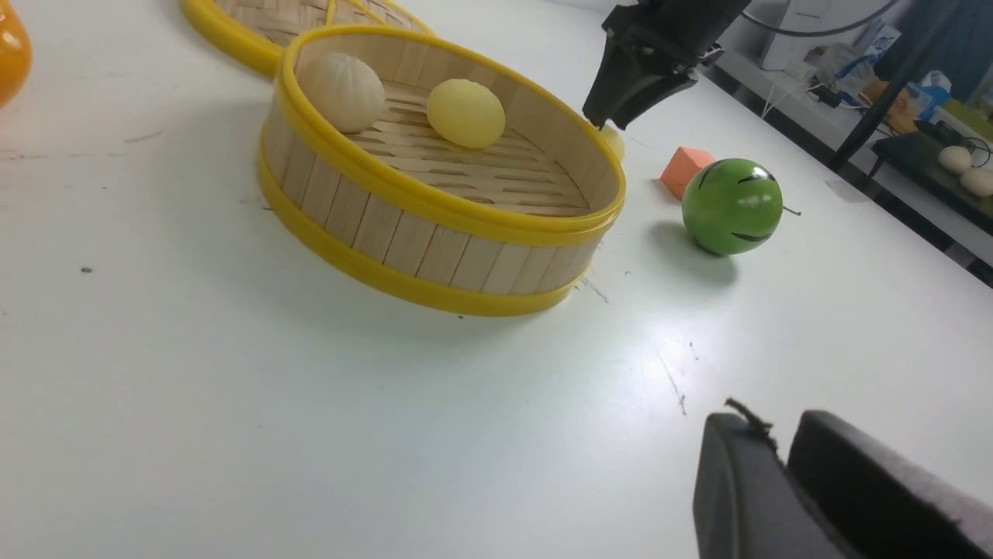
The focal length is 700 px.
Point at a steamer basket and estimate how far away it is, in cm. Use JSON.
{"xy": [463, 227], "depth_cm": 35.4}
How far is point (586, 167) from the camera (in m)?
0.496
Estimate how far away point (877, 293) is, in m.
0.681
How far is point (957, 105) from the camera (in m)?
1.641
